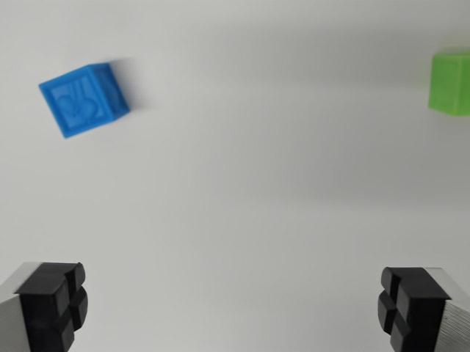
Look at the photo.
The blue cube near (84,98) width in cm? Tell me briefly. Looks like 6.9 cm.
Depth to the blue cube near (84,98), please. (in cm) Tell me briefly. About 35.1 cm from the camera.
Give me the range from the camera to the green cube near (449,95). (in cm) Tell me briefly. It's 35.1 cm away.
